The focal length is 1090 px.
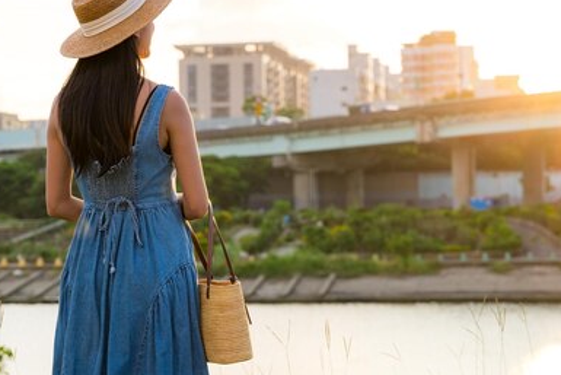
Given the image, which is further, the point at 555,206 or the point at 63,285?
the point at 555,206

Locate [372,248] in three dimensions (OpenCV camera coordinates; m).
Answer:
(3.11, 2.08, 37.11)

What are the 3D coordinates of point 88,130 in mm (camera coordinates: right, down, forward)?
(-476, -141, 2681)

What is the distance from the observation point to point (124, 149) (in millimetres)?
2675

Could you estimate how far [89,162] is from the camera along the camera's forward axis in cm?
276

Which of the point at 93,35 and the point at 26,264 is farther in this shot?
the point at 26,264

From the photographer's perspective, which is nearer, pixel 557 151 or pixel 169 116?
pixel 169 116

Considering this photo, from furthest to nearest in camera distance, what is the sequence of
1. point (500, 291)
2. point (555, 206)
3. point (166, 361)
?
1. point (555, 206)
2. point (500, 291)
3. point (166, 361)

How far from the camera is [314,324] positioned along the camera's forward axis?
28567 mm

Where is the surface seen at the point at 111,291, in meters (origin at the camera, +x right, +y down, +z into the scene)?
(-0.42, 0.25, 2.67)

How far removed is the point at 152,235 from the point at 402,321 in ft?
91.1

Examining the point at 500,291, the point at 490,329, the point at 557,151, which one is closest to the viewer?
the point at 490,329

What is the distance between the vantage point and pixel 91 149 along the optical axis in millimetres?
2702

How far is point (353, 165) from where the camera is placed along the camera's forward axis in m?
48.7

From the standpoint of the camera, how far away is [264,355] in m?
20.5

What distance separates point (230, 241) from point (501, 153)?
2019 centimetres

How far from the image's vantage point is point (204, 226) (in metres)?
34.7

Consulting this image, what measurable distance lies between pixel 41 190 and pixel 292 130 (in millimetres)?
10741

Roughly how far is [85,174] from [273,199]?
48.6 metres

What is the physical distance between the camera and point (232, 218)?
135 feet

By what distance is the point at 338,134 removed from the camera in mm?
43113

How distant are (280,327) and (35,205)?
20958 mm

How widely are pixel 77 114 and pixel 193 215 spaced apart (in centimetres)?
38
